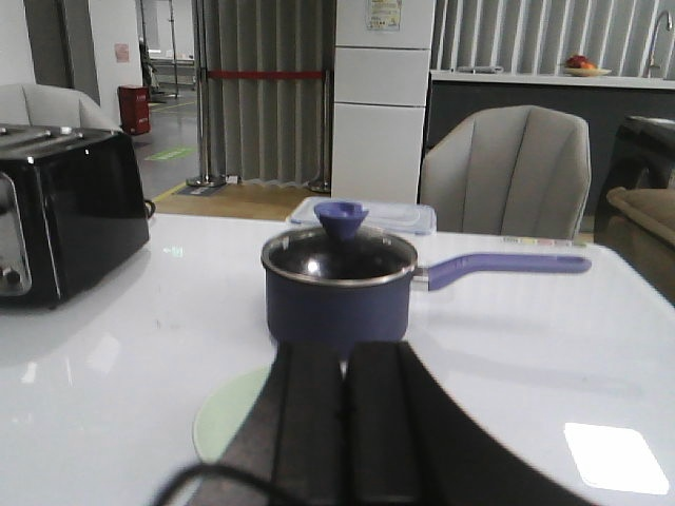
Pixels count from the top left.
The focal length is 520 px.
Query: What's nearer the camera in this picture, the spot at pixel (484,335) or the spot at pixel (451,197)?
a: the spot at pixel (451,197)
b: the spot at pixel (484,335)
Result: b
Query: Compute the depth difference, the spot at pixel (133,300) minus the spot at pixel (345,258).
a: 23.1 cm
b: 5.0 cm
c: 10.7 cm
d: 49.9 cm
Result: c
Query: how far is it the spot at pixel (484,335) to the spot at pixel (133,300)
a: 5.8 cm
b: 22.0 cm
c: 11.3 cm
d: 42.7 cm
Result: d
Query: depth from camera for the spot at pixel (406,35)
a: 208.6 cm
b: 313.8 cm
Result: b
Query: Need depth of the spot at pixel (449,435) from the camera.
a: 8.3 cm
b: 3.9 cm
Result: a
